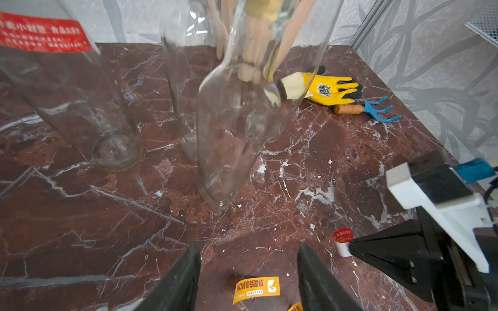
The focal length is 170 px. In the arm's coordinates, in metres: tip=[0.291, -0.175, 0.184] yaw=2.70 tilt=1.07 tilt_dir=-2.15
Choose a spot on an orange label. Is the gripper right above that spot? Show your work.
Orange label: at (257, 288)
Going straight down, the gripper lands at: (217, 268)
Offset right in the image ≈ 0.055 m
Offset up in the image ≈ -0.020 m
Image right, in the arm's axes = (cos(yaw), sin(yaw)) = (cos(2.70), sin(2.70)) = (-0.904, 0.427)
Image up, in the arm's axes = (-sin(yaw), cos(yaw)) = (-0.427, -0.904)
Move = offset right × image right + offset up × image up = 0.055 × (-0.904, 0.427) + (-0.020) × (-0.427, -0.904) = (-0.041, 0.042) m
New position = tip + move = (0.291, -0.175) + (-0.041, 0.042) = (0.250, -0.133) m
Distance to move = √((-0.041)² + 0.042²) = 0.059 m
Lined up (within 0.02 m)? 0.059 ≥ 0.02, so no
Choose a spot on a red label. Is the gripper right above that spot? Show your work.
Red label: at (40, 34)
Going straight down, the gripper lands at: (217, 268)
Offset right in the image ≈ -0.150 m
Offset up in the image ≈ 0.121 m
Image right, in the arm's axes = (cos(yaw), sin(yaw)) = (cos(2.70), sin(2.70)) = (-0.904, 0.427)
Image up, in the arm's axes = (-sin(yaw), cos(yaw)) = (-0.427, -0.904)
Move = offset right × image right + offset up × image up = -0.150 × (-0.904, 0.427) + 0.121 × (-0.427, -0.904) = (0.084, -0.173) m
New position = tip + move = (0.291, -0.175) + (0.084, -0.173) = (0.375, -0.348) m
Distance to move = √(0.084² + (-0.173)²) = 0.192 m
Lined up (within 0.02 m)? 0.192 ≥ 0.02, so no
